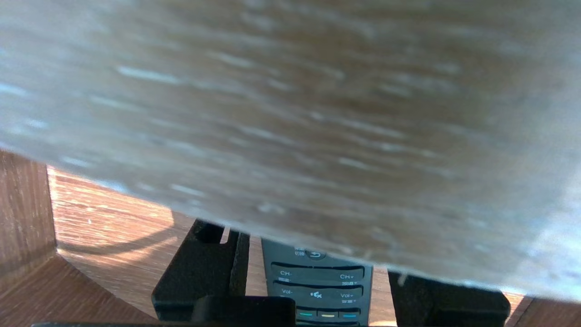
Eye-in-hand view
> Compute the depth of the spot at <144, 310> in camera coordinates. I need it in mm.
170 millimetres
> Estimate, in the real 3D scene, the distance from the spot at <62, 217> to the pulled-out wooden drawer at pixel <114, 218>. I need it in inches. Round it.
1 inch
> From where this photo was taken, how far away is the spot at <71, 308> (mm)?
148 millimetres
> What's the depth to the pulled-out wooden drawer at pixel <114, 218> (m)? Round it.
0.15 metres
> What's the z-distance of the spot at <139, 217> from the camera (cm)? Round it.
15 centimetres
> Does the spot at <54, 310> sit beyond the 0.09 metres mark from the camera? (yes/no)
yes
